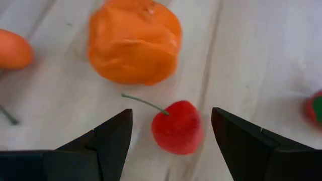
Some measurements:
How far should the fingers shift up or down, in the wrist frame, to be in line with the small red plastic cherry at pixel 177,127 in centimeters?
down: 0.8

